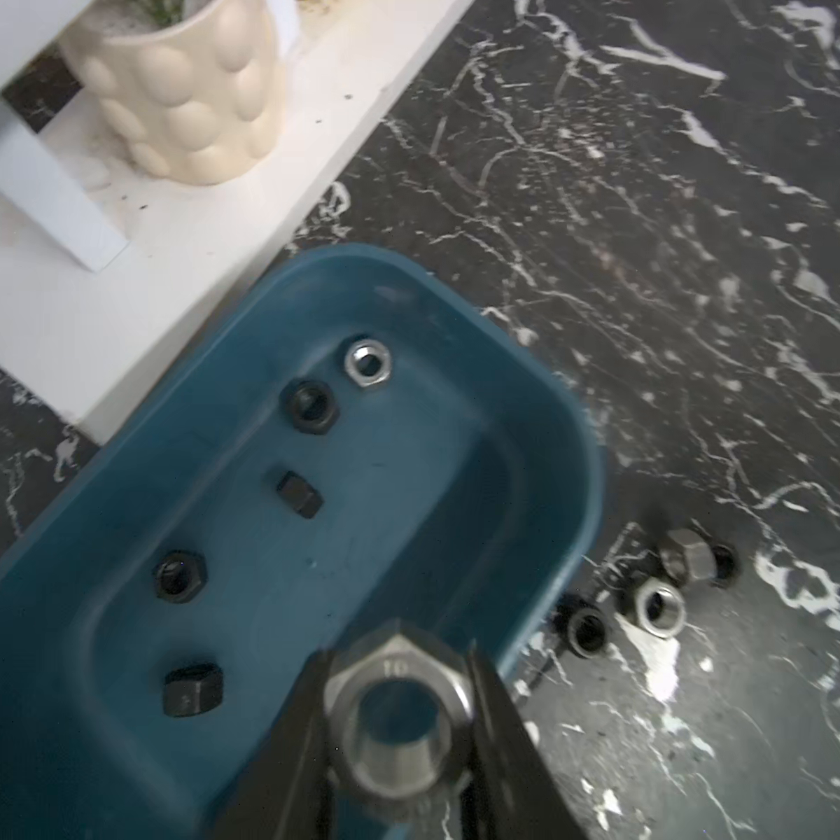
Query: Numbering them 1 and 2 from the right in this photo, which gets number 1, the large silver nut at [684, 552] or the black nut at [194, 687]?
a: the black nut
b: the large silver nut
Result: b
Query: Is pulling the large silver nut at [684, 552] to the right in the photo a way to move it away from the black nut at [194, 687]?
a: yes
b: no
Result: a
